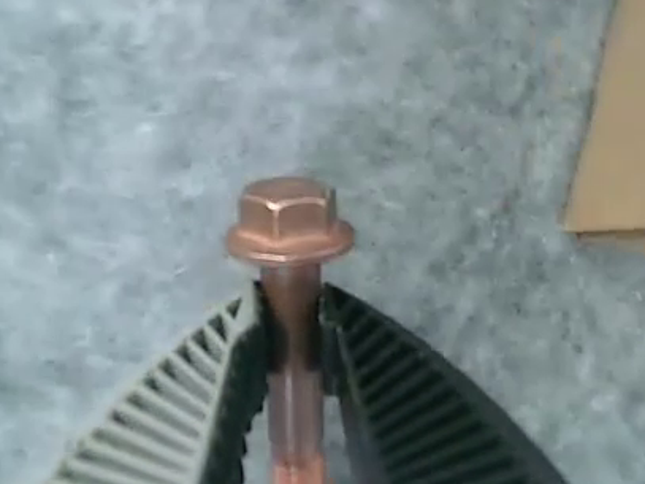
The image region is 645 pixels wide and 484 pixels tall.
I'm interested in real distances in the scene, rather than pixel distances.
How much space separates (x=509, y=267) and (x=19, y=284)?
0.299 feet

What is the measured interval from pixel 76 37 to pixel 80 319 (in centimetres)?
5.1

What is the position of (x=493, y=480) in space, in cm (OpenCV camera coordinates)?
(2.0, 2.8, 8.3)

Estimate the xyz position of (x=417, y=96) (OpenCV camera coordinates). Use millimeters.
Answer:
(18, -28, 136)

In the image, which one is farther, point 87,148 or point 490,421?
point 87,148

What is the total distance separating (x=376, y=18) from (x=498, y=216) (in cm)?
4.5

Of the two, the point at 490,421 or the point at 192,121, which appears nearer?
the point at 490,421

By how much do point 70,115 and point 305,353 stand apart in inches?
2.37

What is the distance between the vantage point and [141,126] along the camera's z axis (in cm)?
13.2

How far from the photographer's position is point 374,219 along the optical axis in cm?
13.6

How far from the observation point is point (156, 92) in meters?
0.132

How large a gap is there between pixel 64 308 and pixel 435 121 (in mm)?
77

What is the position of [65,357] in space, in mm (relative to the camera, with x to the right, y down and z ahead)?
(-46, 21, 132)

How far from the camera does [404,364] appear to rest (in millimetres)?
105

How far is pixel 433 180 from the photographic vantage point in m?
0.137

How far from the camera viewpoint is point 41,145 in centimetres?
13.0

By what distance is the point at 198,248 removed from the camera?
5.25 inches

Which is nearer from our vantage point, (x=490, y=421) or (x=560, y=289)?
(x=490, y=421)

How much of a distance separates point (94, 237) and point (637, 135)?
0.102 meters

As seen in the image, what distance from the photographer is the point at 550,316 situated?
0.141m

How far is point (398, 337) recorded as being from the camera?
110 mm
